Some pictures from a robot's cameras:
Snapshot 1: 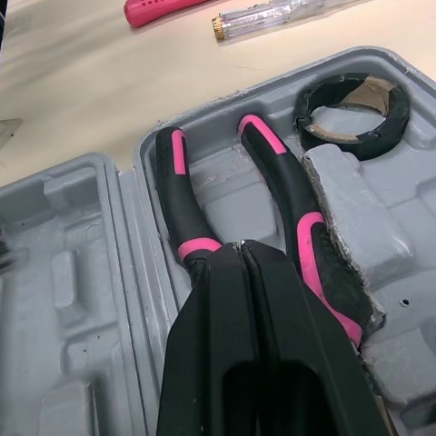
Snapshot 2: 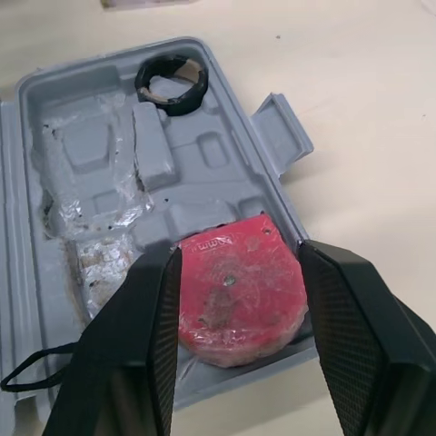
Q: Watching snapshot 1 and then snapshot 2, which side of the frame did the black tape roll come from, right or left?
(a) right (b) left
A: (a) right
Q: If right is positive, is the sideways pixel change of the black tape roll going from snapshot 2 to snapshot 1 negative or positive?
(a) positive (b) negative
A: (a) positive
